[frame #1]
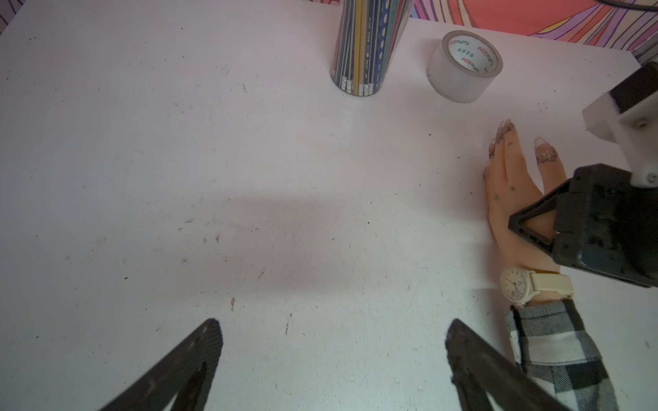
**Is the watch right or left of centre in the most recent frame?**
Right

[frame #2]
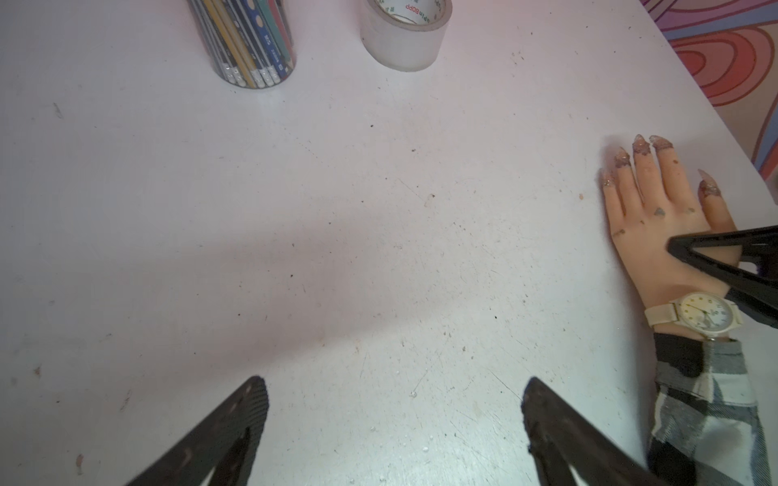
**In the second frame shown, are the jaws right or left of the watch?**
Left

